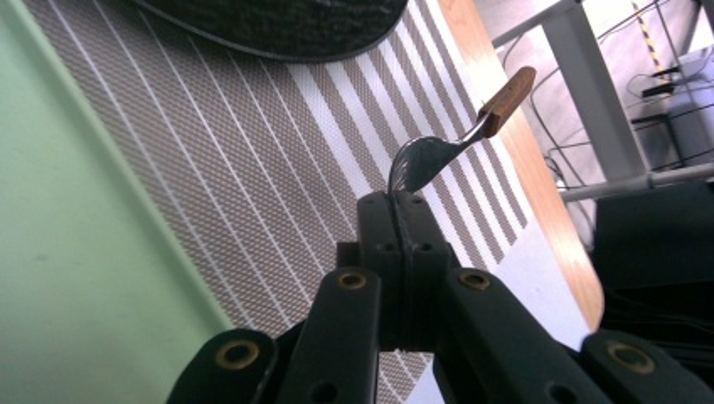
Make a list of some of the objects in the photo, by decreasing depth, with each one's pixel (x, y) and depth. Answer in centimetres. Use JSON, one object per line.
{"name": "striped woven placemat", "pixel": [258, 167], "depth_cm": 15.4}
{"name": "green tray", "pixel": [100, 302], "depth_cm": 11.2}

